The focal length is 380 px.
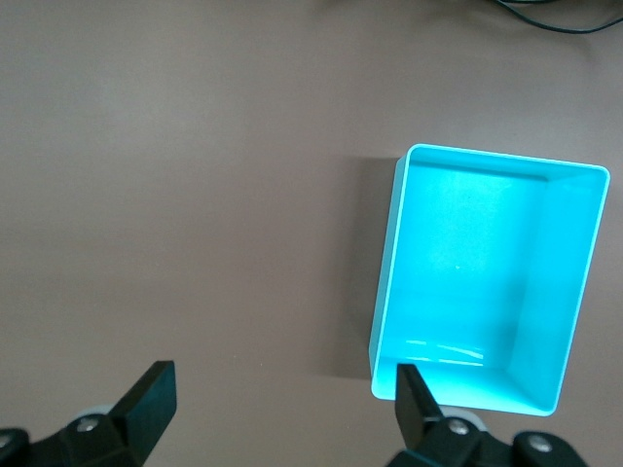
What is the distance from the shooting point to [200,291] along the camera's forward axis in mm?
565

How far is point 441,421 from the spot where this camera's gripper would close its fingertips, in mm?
73

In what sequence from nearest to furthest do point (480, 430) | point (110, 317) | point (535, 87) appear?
point (480, 430) → point (535, 87) → point (110, 317)

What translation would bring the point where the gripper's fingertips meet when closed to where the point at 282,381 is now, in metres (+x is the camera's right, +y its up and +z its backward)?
(-0.038, -0.169, -0.421)

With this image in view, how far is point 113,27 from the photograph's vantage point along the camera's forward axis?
512 mm

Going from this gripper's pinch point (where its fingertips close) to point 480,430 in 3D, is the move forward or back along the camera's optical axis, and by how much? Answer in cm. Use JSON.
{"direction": "back", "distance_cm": 6.0}

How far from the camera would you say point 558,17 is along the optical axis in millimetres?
506

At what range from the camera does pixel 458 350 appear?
57.0 centimetres

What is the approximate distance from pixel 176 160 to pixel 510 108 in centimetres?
47.7

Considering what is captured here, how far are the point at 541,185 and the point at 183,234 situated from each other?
522mm

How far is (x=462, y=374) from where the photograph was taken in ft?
1.80

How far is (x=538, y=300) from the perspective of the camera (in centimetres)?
51.6

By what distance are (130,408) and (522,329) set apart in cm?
57.1

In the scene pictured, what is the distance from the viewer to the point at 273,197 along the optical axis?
0.54m

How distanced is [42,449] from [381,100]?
515 mm

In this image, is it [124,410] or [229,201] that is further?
[229,201]

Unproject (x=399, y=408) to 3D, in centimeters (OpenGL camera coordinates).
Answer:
(3.2, -6.5, -14.0)

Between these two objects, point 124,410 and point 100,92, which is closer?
point 124,410

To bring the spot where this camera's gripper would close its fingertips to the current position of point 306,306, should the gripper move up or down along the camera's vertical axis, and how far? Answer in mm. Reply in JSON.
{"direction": "down", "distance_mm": 48}

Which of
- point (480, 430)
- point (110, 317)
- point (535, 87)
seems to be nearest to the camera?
point (480, 430)

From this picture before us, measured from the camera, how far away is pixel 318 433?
597 mm

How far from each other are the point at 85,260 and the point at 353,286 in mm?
403

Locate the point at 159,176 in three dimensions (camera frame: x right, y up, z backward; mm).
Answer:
(-223, 84, -541)

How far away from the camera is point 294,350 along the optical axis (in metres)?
0.58

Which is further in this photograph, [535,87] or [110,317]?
[110,317]

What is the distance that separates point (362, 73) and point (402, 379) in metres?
0.47

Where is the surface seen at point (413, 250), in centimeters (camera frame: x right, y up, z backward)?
(14.5, -2.3, -55.1)
